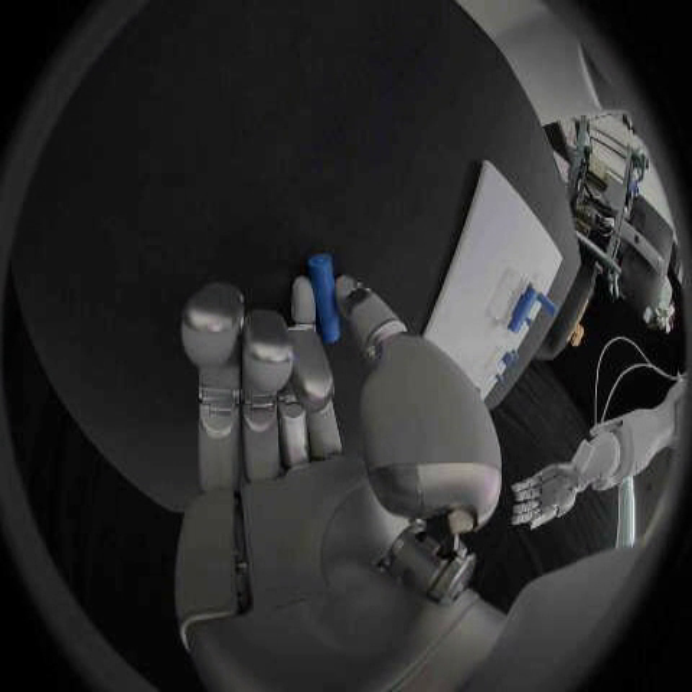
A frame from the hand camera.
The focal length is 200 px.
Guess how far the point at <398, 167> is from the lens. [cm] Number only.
9.7
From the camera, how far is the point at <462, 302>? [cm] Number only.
17.9
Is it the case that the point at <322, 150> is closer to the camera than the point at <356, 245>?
yes
